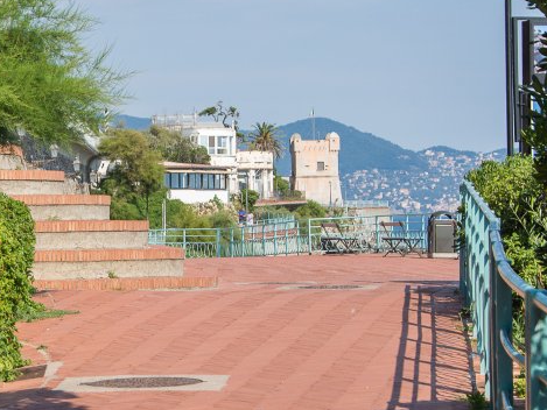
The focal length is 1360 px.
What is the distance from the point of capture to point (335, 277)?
835 inches

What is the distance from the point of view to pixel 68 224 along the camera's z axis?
1939 centimetres

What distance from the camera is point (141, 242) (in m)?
19.7

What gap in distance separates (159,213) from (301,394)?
52.4m

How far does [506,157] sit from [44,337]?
6.29 meters

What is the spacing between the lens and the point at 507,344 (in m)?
5.37

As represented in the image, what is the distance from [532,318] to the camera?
4703 mm

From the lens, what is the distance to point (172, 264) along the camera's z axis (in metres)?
19.4

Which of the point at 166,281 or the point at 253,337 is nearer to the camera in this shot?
the point at 253,337

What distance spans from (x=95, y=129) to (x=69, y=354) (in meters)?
10.5

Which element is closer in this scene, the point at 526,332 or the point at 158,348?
the point at 526,332

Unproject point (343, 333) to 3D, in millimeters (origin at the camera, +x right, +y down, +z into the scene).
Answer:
(669, 1249, 13393)

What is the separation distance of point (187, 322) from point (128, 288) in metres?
4.40

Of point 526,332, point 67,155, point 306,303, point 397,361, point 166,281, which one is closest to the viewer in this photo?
point 526,332

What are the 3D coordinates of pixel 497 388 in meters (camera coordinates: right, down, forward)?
(1.00, 0.82, 6.27)

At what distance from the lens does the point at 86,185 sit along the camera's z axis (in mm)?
29723

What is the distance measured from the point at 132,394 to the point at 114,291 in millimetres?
7558

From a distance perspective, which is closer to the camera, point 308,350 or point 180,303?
point 308,350

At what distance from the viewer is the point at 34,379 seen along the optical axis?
11.4 metres

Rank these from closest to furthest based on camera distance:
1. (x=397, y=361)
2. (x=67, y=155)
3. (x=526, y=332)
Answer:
1. (x=526, y=332)
2. (x=397, y=361)
3. (x=67, y=155)

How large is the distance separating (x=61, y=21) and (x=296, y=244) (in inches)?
559

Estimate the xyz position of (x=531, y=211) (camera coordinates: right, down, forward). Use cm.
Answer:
(244, 6, 1331)

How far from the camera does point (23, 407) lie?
10106 mm
